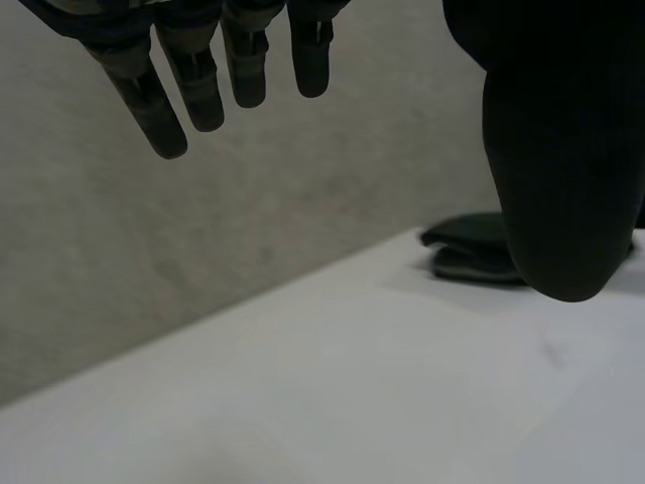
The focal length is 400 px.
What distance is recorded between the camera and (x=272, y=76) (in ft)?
2.44

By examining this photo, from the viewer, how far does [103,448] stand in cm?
39.5

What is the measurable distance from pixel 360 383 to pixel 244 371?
15.6 cm

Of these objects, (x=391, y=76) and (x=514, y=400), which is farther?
(x=391, y=76)

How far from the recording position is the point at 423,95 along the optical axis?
99.0cm

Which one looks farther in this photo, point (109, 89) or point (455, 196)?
point (455, 196)

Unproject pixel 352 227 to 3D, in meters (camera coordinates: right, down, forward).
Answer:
(0.064, -0.040, 0.885)

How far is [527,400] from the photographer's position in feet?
1.08

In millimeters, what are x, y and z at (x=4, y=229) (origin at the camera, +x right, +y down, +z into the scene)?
(-431, -22, 530)

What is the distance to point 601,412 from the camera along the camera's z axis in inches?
11.81

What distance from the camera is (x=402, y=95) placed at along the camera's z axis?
947mm

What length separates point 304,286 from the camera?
74.9 cm

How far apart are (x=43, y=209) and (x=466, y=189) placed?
38.76 inches

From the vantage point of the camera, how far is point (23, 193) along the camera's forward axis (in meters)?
0.54

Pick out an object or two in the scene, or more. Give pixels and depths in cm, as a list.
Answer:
- garment (469, 247): 57.3 cm

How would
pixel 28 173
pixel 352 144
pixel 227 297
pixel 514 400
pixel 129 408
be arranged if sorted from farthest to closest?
1. pixel 352 144
2. pixel 227 297
3. pixel 28 173
4. pixel 129 408
5. pixel 514 400

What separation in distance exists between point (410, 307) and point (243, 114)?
45.0cm

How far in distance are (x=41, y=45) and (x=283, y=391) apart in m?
0.56
